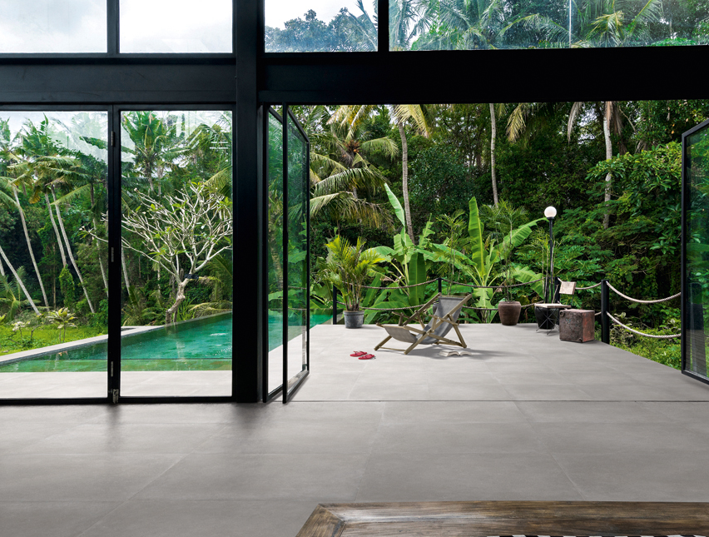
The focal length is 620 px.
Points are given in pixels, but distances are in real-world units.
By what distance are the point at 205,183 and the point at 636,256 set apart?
32.5ft

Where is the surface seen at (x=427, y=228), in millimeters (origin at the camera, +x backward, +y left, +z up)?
(-11407, -1344, 721)

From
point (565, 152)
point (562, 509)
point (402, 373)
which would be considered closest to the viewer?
point (562, 509)

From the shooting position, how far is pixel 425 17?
4904 mm

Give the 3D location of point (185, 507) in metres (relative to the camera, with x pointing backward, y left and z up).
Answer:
(-2.55, 0.70, -0.99)

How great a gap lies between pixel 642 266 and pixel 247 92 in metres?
9.91

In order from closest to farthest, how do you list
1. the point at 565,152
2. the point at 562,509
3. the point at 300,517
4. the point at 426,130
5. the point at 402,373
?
the point at 562,509 < the point at 300,517 < the point at 402,373 < the point at 426,130 < the point at 565,152

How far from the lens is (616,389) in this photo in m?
5.06

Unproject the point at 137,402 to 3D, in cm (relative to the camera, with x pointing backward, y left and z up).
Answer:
(-479, 165, -103)

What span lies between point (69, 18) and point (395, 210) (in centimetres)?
740

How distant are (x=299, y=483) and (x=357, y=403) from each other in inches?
72.0

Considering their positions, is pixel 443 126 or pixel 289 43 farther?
pixel 443 126

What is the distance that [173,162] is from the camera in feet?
16.4

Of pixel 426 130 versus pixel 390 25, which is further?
pixel 426 130

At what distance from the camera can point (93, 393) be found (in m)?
4.85

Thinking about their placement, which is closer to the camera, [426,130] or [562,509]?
[562,509]

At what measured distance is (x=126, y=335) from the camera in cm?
488

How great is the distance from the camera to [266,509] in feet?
8.19

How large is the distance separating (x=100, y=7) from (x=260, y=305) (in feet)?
8.39

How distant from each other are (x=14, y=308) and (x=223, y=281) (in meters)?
1.57

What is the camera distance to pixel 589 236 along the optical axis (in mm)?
12946

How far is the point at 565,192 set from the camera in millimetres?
14333

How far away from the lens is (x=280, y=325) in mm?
5063
